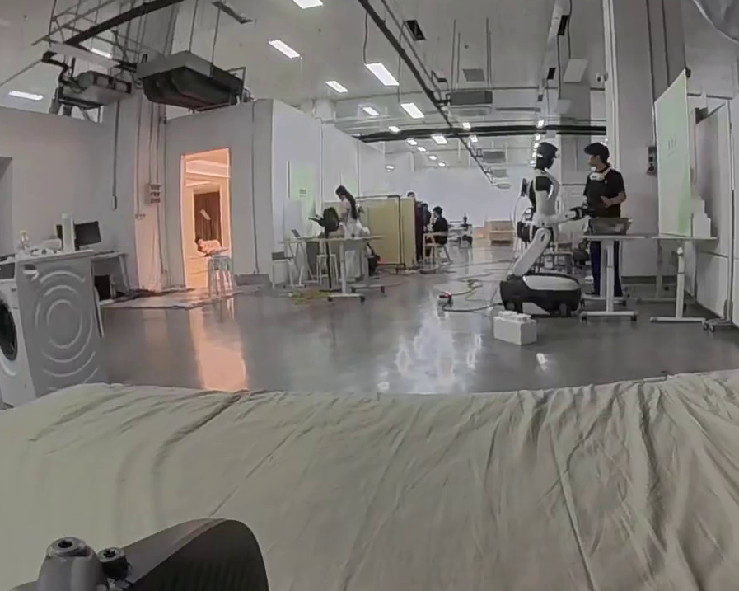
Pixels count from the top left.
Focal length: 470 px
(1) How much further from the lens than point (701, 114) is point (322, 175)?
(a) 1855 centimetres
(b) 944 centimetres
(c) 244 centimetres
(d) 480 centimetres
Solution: d
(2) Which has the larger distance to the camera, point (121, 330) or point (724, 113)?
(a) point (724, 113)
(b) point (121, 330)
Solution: b
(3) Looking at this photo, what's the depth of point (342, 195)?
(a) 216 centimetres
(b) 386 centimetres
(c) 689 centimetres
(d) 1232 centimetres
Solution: c
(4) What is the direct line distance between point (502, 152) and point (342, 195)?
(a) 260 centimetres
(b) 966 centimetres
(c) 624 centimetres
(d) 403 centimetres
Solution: a
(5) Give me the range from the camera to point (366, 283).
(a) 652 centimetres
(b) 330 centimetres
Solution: a
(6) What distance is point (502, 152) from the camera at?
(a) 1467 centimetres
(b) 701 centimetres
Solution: b
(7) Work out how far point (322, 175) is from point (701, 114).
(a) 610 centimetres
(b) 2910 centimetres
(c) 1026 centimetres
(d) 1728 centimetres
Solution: a
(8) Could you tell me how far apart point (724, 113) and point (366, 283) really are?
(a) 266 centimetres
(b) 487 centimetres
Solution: b
